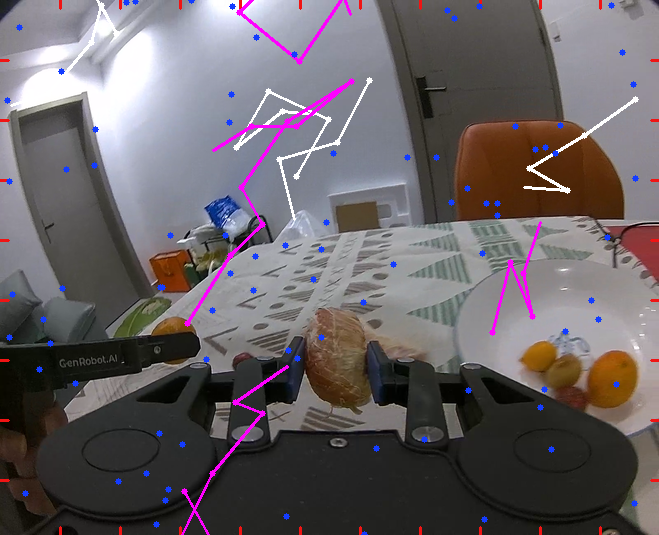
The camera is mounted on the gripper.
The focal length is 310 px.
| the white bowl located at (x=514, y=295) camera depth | 25.4 cm |
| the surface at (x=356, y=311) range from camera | 32.9 cm |
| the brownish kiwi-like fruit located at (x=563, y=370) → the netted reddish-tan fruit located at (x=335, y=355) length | 16.6 cm |
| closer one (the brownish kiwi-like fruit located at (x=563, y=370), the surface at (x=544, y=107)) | The brownish kiwi-like fruit located at (x=563, y=370) |
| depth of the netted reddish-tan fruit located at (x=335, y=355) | 12.1 cm |
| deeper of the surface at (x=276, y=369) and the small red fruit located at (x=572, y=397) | The small red fruit located at (x=572, y=397) |
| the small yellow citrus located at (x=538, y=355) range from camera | 18.3 cm |
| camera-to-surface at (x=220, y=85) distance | 162.0 cm |
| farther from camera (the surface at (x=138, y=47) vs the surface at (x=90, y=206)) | The surface at (x=90, y=206) |
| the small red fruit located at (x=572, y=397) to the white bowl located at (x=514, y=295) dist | 12.6 cm |
